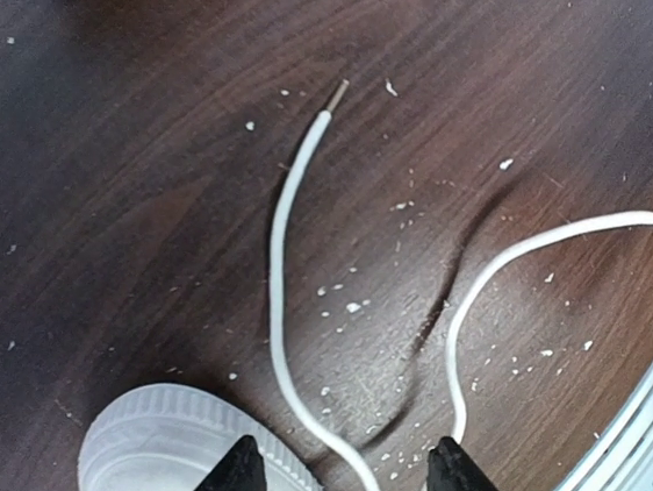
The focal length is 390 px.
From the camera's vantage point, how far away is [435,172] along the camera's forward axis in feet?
0.573

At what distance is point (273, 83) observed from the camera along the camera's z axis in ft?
0.542

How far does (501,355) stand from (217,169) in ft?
0.534

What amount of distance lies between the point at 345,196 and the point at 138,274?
0.097m

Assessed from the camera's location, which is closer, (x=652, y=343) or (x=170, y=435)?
(x=170, y=435)

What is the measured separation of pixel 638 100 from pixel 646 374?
0.189m

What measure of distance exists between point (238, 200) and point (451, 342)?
0.385 ft

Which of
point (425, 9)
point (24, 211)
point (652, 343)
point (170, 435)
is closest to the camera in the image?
point (170, 435)

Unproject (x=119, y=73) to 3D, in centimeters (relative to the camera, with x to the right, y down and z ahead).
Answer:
(-9.8, -8.1, 15.5)

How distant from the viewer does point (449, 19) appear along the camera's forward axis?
0.578ft

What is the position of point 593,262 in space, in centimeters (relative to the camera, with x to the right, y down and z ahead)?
(15.2, 0.9, 18.8)

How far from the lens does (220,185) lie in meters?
0.162

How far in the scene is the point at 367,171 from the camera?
0.171 metres

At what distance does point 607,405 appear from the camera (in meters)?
0.192

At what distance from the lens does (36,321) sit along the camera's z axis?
0.150 meters

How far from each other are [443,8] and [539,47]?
0.206 ft

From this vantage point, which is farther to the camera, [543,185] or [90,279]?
[543,185]

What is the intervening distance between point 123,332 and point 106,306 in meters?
0.014

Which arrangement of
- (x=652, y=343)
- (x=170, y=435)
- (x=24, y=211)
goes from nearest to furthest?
(x=170, y=435), (x=24, y=211), (x=652, y=343)

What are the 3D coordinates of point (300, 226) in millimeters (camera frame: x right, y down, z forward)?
(-11, -8, 167)

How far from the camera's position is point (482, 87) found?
0.585ft

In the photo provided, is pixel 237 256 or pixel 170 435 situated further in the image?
pixel 237 256

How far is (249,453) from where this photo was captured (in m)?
0.084
